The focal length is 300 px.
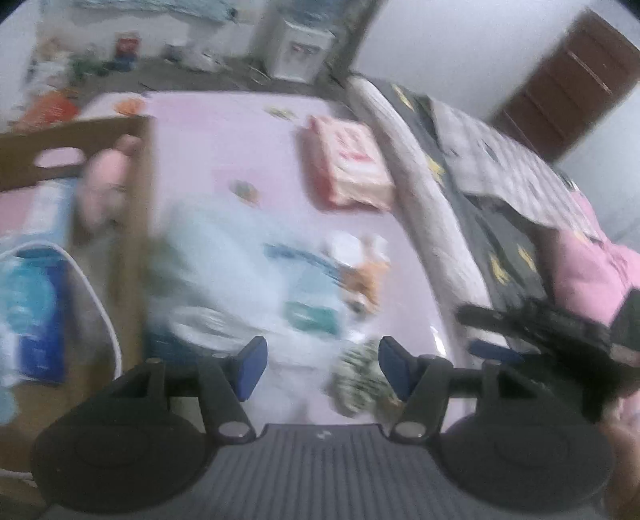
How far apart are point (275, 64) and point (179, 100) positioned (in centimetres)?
120.5

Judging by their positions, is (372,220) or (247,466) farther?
(372,220)

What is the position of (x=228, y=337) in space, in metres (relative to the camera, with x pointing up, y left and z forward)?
(-0.046, 0.073, 0.217)

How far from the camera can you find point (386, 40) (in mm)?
1435

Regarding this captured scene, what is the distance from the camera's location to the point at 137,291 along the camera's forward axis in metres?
0.205

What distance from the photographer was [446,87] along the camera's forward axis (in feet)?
6.246

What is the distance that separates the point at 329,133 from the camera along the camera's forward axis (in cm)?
45.8

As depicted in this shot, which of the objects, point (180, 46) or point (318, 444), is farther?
point (180, 46)

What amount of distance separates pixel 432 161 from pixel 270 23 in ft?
4.883

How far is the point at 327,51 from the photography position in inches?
53.96

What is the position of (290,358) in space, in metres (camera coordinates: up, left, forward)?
(-0.067, 0.029, 0.240)

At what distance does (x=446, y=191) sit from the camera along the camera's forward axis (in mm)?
492

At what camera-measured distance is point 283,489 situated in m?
0.044

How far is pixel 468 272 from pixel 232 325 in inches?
14.46

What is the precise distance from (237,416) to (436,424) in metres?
0.048

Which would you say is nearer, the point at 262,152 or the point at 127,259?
the point at 127,259

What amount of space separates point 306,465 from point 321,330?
0.717ft

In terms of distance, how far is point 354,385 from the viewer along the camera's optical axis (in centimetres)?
31.7

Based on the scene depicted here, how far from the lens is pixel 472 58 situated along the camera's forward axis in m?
1.620

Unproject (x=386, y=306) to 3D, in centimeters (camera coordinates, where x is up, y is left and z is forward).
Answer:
(-4.1, -8.3, 40.7)

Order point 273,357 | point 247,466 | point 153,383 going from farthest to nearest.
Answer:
point 273,357 → point 153,383 → point 247,466

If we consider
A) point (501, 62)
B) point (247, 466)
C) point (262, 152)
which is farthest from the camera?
point (501, 62)

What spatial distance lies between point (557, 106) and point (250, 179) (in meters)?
2.732
